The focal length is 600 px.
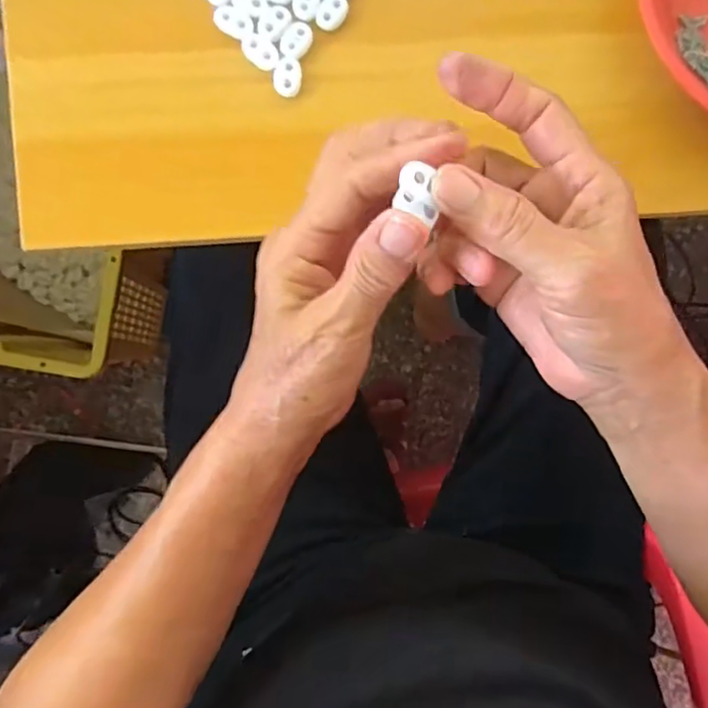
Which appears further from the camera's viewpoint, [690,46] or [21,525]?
[21,525]

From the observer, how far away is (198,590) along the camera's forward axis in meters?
0.294

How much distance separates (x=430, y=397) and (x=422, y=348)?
0.074 m

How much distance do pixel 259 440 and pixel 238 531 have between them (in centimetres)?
5.3

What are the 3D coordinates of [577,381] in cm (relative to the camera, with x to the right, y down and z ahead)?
(9.8, 1.2, 25.2)

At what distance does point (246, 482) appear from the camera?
28.0 centimetres

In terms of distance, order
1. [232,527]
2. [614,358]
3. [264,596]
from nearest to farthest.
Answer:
[614,358], [232,527], [264,596]

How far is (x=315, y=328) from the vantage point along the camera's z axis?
24.5cm

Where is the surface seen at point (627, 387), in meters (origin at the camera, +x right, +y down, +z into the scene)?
(0.113, 0.014, 0.233)

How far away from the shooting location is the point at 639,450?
25.9 cm

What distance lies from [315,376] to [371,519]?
27.7 centimetres

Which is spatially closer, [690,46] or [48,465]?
[690,46]

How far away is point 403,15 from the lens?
379 mm

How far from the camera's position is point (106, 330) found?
2.177 ft

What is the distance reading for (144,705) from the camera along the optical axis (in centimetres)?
29.5

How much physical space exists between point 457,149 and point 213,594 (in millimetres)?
235

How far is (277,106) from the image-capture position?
37.5 centimetres

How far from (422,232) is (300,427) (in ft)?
0.350

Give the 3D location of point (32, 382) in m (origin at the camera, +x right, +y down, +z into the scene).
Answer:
(-0.429, 0.042, 0.883)

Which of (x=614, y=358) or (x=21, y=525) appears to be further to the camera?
(x=21, y=525)

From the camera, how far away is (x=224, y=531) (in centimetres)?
28.9

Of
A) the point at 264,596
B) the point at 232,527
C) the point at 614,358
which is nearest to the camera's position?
the point at 614,358
